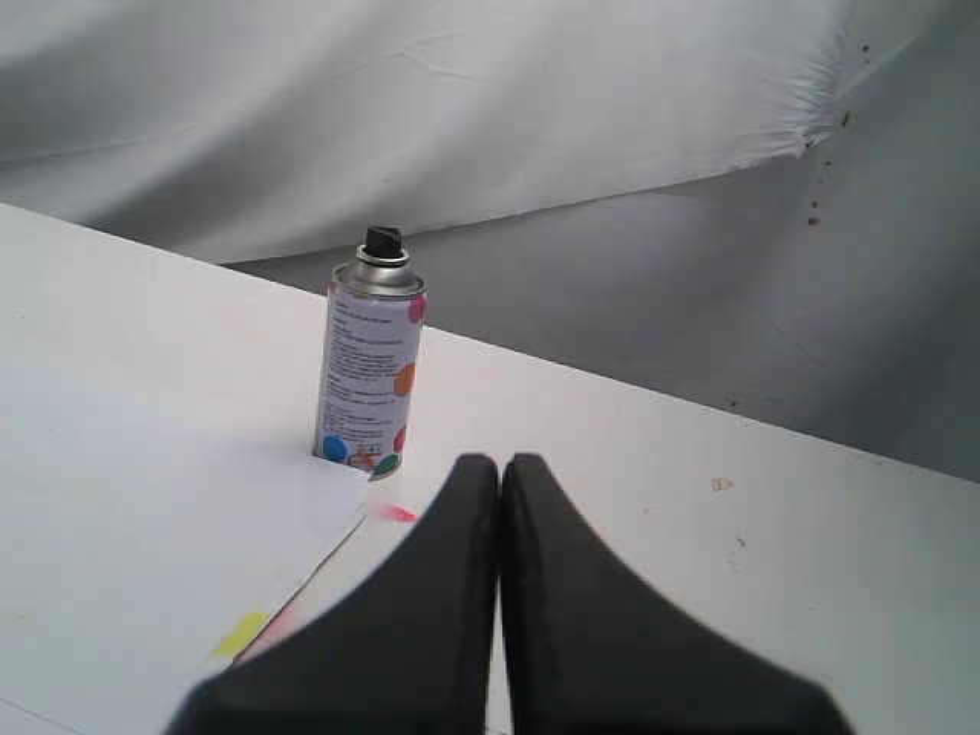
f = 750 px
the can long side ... 6.1 in.
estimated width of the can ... 2.3 in.
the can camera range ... 18.1 in.
